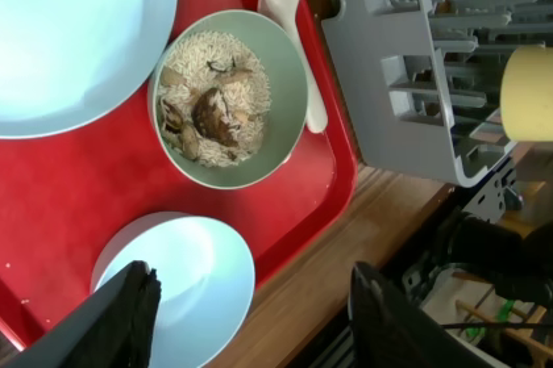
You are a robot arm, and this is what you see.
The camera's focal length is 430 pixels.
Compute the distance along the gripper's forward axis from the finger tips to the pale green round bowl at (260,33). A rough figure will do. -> about 23 centimeters
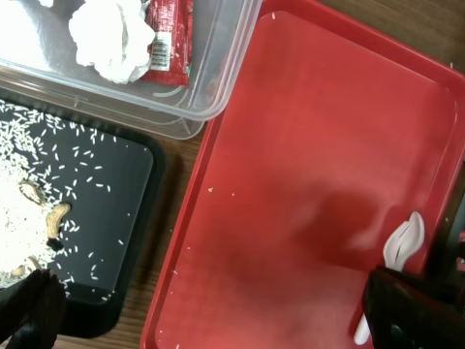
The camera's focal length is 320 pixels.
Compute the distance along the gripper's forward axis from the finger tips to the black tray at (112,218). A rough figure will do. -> about 18 centimeters
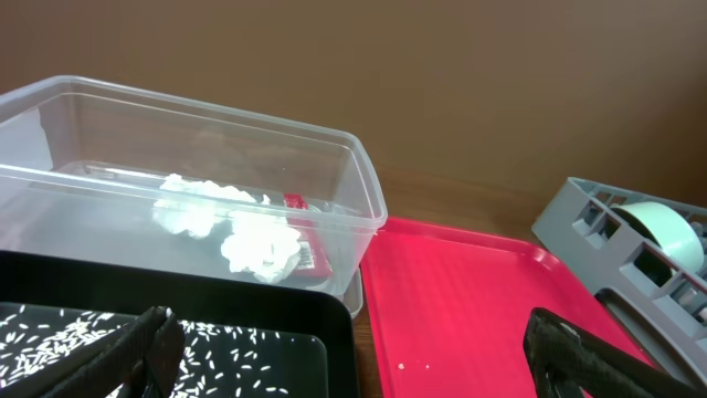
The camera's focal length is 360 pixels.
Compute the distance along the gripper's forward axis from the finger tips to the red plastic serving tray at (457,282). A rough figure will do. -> about 26 centimeters
